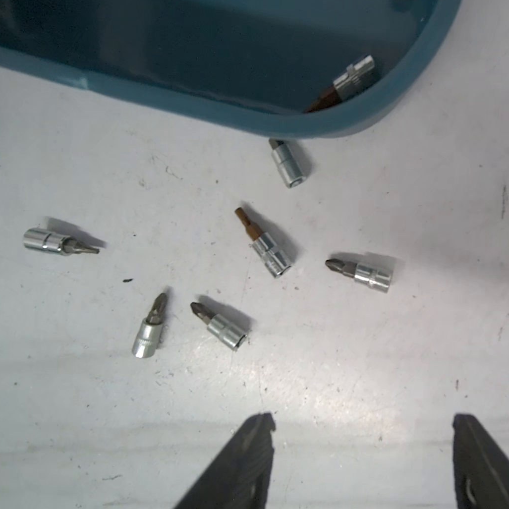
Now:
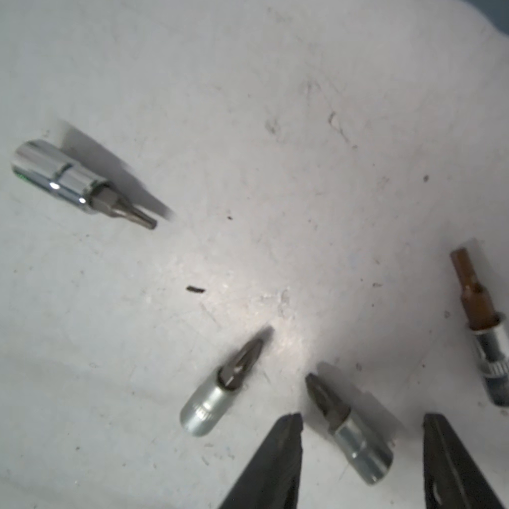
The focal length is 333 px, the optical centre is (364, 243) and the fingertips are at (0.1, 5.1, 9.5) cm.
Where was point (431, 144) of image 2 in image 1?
[213, 165]
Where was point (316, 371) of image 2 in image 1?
[197, 301]
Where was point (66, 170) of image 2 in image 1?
[49, 237]
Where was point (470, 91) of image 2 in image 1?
[221, 135]
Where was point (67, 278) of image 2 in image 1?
[62, 300]
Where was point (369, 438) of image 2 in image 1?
[229, 325]
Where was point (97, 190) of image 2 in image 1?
[66, 242]
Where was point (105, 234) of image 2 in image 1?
[76, 267]
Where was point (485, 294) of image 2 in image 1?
[254, 224]
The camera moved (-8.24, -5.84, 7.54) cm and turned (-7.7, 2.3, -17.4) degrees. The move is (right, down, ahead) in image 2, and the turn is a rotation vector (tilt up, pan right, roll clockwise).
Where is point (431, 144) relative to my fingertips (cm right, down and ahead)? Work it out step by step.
Same point in image 1: (213, 165)
Lens distortion: small
Without the rotation = (213, 165) rotated by (7.7, -2.3, 17.4) degrees = (228, 67)
Disparity in x = 228 - 431 = -203 px
Pixels from centre = 228 - 364 = -136 px
Depth = (focal length × move right - pixels from centre × move ahead) / disparity = (333 × (-8.24) - (-136) × 7.54) / (-203) = (-2743.92 - (-1025.44)) / (-203) = -1718.48 / (-203) = 8.5 cm
Right of the camera ≈ 1.7 cm
Down from the camera ≈ -2.3 cm
From the fingertips = (right, down, depth) - fingertips = (1.7, -2.3, 8.5) - (0.1, 5.1, 9.5) = (1.6, -7.4, -1.0) cm
Would the fingertips close on that exact spot? no
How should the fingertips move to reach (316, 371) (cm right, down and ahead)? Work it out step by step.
Same point in image 1: (197, 301)
Lens distortion: small
Without the rotation = (197, 301) rotated by (7.7, -2.3, 17.4) degrees = (178, 202)
Disparity in y = 202 - 371 = -169 px
Pixels from centre = 202 - 243 = -41 px
Depth = (focal length × move down - pixels from centre × move ahead) / disparity = (333 × (-5.84) - (-41) × 7.54) / (-169) = (-1944.72 - (-309.14)) / (-169) = -1635.58 / (-169) = 9.7 cm
Right of the camera ≈ -1.4 cm
Down from the camera ≈ 3.5 cm
From the fingertips = (right, down, depth) - fingertips = (-1.4, 3.5, 9.7) - (0.1, 5.1, 9.5) = (-1.5, -1.6, 0.2) cm
Would the fingertips close on that exact spot? maybe
